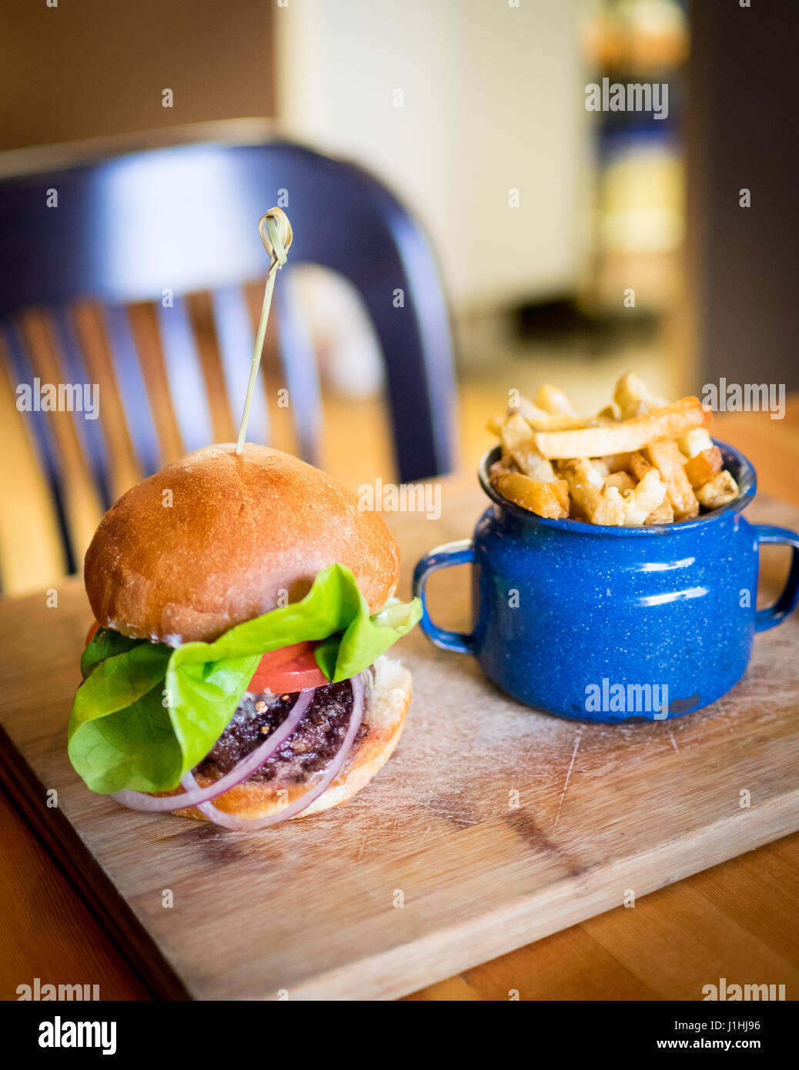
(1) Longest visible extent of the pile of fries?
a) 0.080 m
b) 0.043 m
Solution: a
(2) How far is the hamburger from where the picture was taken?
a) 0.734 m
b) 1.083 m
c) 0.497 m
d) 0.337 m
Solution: c
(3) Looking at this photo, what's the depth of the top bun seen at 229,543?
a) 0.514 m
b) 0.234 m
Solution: a
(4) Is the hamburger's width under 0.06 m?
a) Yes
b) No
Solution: b
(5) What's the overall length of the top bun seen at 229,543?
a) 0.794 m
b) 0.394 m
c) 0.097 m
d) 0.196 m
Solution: c
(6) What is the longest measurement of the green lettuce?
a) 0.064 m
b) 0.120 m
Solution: b
